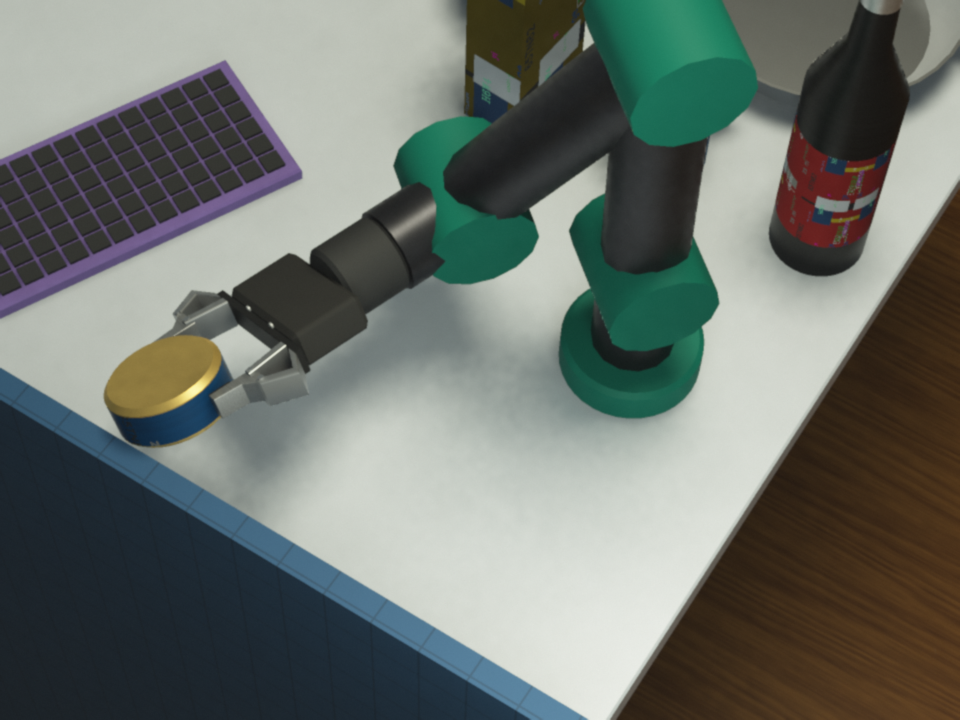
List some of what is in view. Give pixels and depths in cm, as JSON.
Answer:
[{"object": "keyboard", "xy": [133, 182], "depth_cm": 170.8}]

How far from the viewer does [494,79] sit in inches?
67.04

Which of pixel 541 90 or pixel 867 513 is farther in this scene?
pixel 867 513

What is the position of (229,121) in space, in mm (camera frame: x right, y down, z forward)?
(-201, -191, 1742)

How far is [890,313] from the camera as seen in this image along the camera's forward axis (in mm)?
2724

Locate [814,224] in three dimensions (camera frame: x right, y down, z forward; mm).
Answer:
(252, -102, 1638)

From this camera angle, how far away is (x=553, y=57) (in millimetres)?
1713

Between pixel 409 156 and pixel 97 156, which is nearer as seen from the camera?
pixel 409 156

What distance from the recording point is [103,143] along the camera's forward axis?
1.724 m

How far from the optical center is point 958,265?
2.764m

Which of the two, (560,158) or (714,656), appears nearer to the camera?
(560,158)

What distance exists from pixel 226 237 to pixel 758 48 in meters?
0.471

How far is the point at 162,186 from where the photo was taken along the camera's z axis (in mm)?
1707

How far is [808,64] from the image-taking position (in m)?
1.798

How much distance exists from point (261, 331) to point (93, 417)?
7.59 inches

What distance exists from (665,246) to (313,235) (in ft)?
1.144

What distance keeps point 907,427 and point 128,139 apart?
1.239 meters

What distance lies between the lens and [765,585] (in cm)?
252.4
